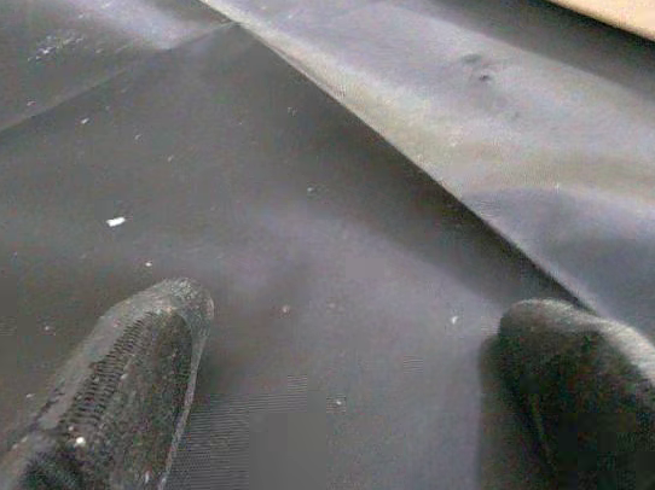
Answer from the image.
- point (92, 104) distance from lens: 16 centimetres.
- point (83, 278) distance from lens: 11 centimetres.
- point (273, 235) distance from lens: 13 centimetres.
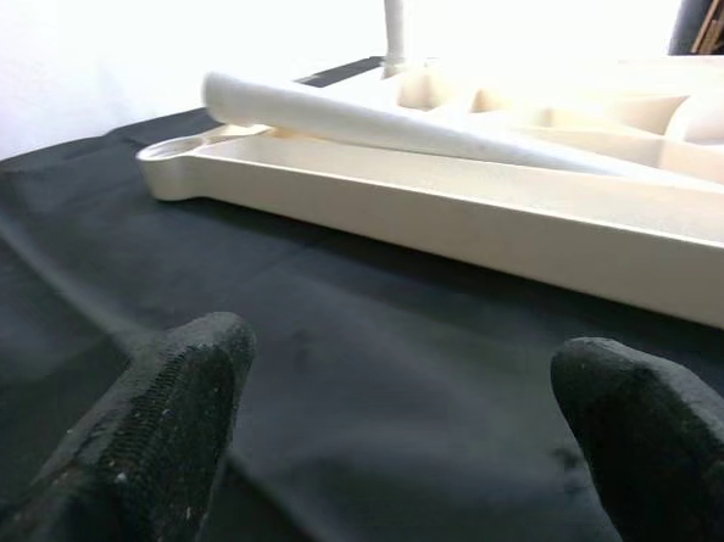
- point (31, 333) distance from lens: 22 centimetres.
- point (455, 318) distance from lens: 19 centimetres.
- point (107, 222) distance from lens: 32 centimetres.
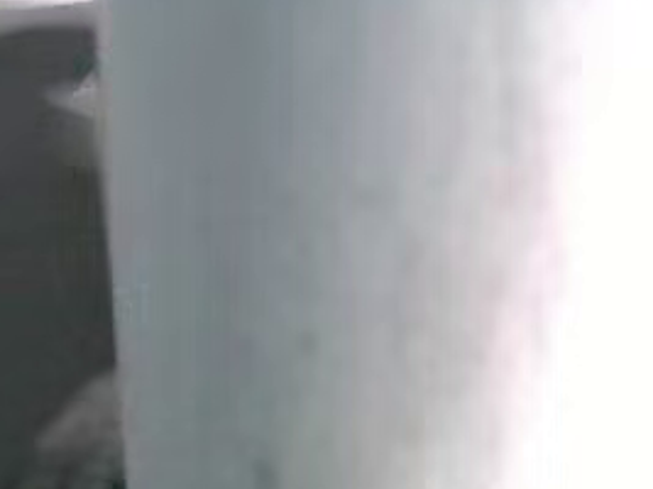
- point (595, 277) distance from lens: 5 centimetres.
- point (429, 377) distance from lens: 5 centimetres.
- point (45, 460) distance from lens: 7 centimetres.
